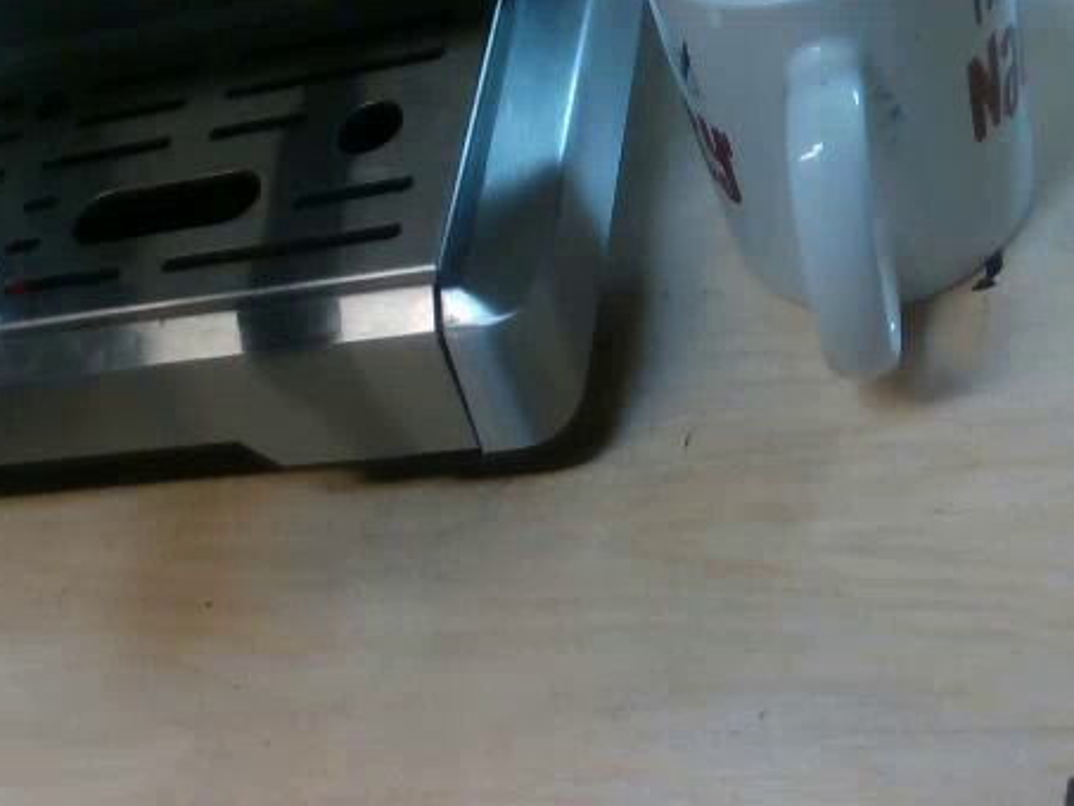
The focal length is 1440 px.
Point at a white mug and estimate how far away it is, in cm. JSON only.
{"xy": [859, 119], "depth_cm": 28.8}
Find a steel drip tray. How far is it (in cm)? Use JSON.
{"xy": [276, 226], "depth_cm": 36.3}
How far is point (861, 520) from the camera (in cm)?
33.7
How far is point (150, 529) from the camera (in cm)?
40.3
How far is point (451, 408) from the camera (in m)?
0.351
